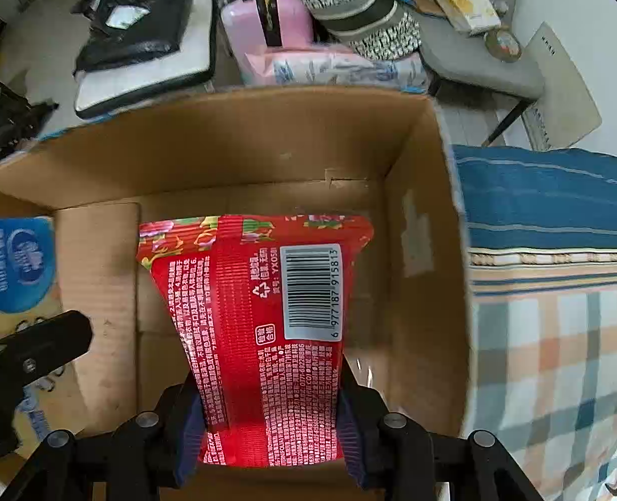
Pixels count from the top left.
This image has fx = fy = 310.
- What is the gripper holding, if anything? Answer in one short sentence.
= The gripper is holding a red plastic package with a barcode on it.
- Along the viewing direction, how far away is the grey chair at (x=473, y=56) (mm)?
= 610
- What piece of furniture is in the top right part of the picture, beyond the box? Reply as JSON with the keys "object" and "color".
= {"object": "chair", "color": "grey"}
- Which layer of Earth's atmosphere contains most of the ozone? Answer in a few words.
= The stratosphere
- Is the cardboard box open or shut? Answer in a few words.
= It is open.
- How far is the black bag at (x=137, y=41) beyond pixel (x=485, y=402) as seen from the camera (mm)?
= 391
- please estimate depth for pixel (x=102, y=153)
Give it in mm.
= 151
- What distance separates the red tissue pack at (x=262, y=332) from the camera (mm)?
= 88
